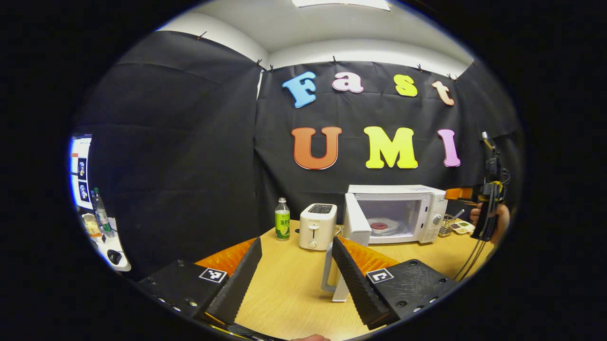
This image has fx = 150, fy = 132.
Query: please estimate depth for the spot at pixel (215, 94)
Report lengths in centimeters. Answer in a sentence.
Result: The range from the camera to the spot at pixel (215, 94) is 69.4 cm.
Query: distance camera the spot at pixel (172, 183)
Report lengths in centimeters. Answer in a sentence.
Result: The distance from the camera to the spot at pixel (172, 183) is 53.5 cm.
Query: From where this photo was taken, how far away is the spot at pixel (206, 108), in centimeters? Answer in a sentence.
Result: The estimated depth of the spot at pixel (206, 108) from the camera is 66.8 cm.
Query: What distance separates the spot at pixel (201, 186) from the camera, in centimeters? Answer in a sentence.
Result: Along the camera's viewing axis, the spot at pixel (201, 186) is 66.8 cm out.
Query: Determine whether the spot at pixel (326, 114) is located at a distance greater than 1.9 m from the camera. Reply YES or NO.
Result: NO
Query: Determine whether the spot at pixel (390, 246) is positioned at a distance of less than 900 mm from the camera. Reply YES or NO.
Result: YES
